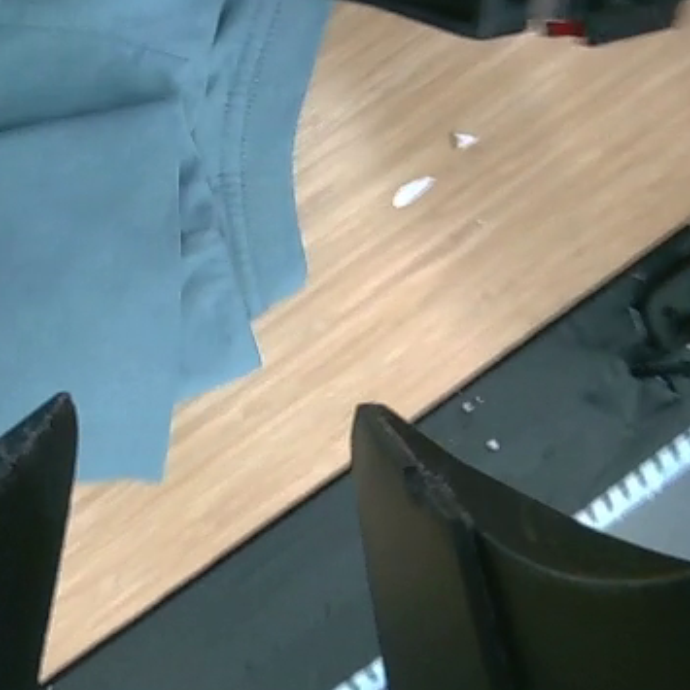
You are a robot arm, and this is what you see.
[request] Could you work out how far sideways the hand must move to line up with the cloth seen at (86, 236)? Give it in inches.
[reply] left: 1.9 inches
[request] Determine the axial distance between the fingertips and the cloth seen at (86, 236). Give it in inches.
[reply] 4.3 inches
